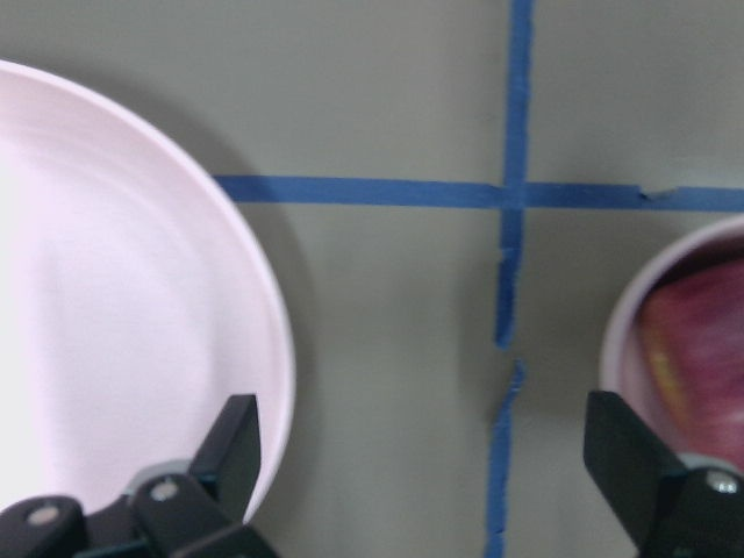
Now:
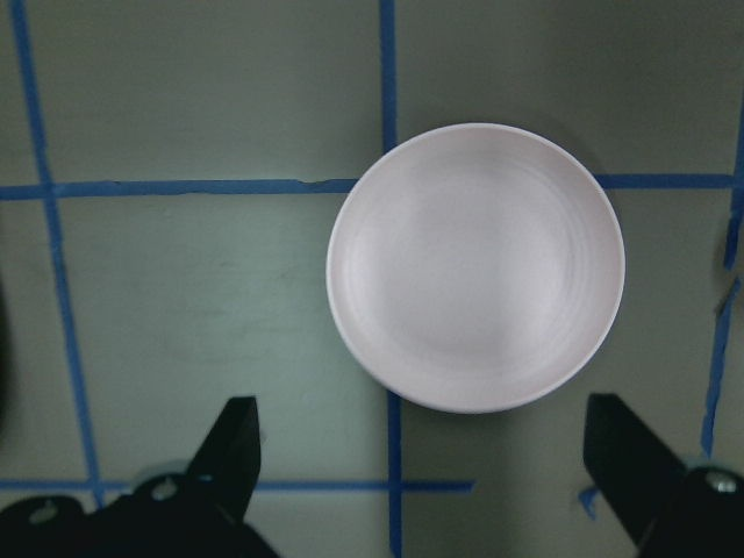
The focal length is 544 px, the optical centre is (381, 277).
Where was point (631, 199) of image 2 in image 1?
[319, 222]
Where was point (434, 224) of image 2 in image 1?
out of view
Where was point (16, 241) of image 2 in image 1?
out of view
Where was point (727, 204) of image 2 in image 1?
[493, 235]
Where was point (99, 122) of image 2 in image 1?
out of view
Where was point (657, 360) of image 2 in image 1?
[391, 507]
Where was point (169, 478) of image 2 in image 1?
on the gripper
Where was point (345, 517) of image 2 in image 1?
out of view
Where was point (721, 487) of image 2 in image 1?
on the gripper
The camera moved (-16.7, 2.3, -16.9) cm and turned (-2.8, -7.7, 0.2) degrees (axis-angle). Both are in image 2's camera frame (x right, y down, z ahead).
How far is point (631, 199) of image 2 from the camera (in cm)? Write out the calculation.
In image 1: (319, 222)
Lens distortion: small
Without the rotation = (319, 222) rotated by (2.8, 7.7, -0.2) degrees = (392, 195)
Shift in x = 392 - 631 = -239 px
Pixels from centre = 392 - 381 = 11 px
Depth = (focal length * move right - pixels from centre * move ahead) / shift = (544 * (-16.7) - 11 * (-16.9)) / (-239) = (-9084.8 - (-185.9)) / (-239) = -8898.9 / (-239) = 37.2 cm
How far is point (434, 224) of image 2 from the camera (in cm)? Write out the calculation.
In image 1: out of view, so can't triangulate
Estimated depth ~ 37.4 cm
